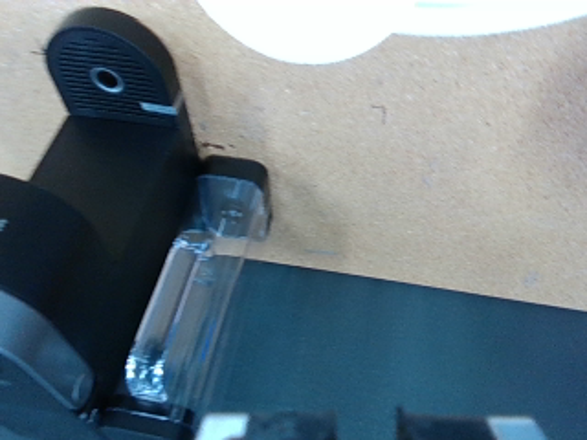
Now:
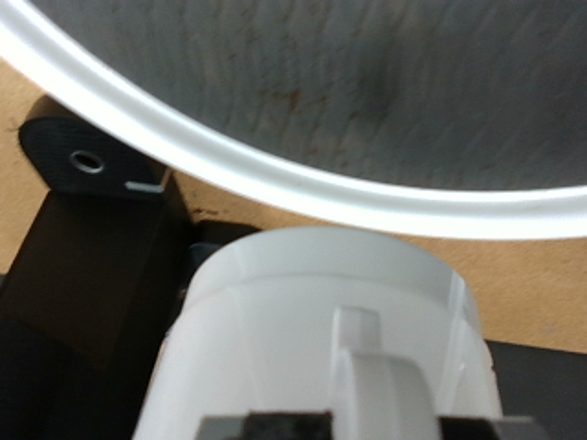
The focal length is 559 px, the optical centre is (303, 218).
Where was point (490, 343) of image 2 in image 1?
[477, 298]
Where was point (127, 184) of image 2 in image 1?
[142, 105]
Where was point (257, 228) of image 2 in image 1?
[261, 163]
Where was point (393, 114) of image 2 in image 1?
out of view
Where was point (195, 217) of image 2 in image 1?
[202, 151]
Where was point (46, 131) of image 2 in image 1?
[72, 44]
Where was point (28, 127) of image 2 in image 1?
[57, 40]
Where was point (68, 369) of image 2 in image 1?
[88, 241]
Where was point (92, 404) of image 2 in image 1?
[105, 287]
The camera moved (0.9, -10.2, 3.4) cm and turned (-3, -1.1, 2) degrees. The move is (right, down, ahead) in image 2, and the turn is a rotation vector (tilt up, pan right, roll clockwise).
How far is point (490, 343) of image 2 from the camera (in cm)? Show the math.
Same point in image 1: (477, 298)
Lens distortion: small
With the camera's turn undone = (477, 298) rotated by (3, 1.1, -2) degrees = (490, 262)
Disparity in y = 262 - 343 = -81 px
Pixels from centre = 262 - 218 = 44 px
Depth = (focal length * move down - pixels from centre * move ahead) / disparity = (559 * (-10.2) - 44 * 3.4) / (-81) = (-5701.8 - 149.6) / (-81) = -5851.4 / (-81) = 72.2 cm
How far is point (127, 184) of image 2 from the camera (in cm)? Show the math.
Same point in image 1: (142, 105)
Lens distortion: small
With the camera's turn undone = (142, 105) rotated by (3, 1.1, -2) degrees = (147, 80)
Disparity in y = 80 - 184 = -104 px
Pixels from centre = 80 - 218 = -138 px
Depth = (focal length * move down - pixels from centre * move ahead) / disparity = (559 * (-10.2) - (-138) * 3.4) / (-104) = (-5701.8 - (-469.2)) / (-104) = -5232.6 / (-104) = 50.3 cm
